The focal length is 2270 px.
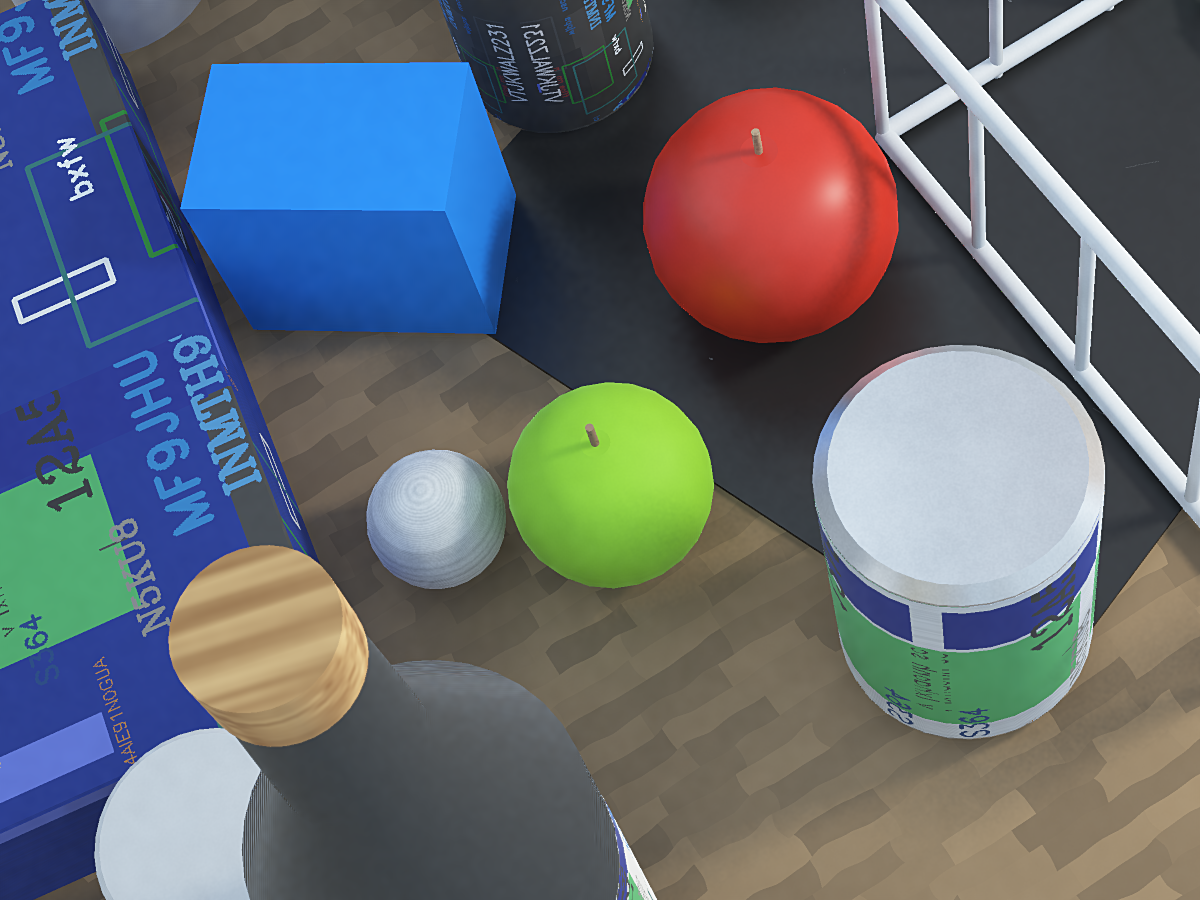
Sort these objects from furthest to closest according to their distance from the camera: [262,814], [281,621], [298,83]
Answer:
[298,83], [262,814], [281,621]

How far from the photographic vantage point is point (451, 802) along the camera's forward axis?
0.435 metres

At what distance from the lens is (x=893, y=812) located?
0.655 m

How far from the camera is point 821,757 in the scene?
0.666m

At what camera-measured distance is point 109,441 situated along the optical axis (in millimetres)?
690

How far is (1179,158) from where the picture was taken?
733mm

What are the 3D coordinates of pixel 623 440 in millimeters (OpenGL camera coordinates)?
(7, 3, -657)

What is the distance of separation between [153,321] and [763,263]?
19.1 cm

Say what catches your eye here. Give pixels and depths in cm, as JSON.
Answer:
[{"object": "bottle", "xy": [386, 754], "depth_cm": 40.9}, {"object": "can", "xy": [961, 537], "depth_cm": 56.9}]

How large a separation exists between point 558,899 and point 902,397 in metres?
0.185

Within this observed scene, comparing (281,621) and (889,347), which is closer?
(281,621)

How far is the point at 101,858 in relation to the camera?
58.3 centimetres

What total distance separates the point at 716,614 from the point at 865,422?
123 mm

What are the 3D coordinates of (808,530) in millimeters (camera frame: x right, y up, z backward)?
(64, -25, -697)

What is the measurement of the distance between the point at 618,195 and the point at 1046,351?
15.3cm

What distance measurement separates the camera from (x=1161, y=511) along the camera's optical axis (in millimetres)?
681

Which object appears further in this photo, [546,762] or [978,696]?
[978,696]

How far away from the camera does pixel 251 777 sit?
586mm
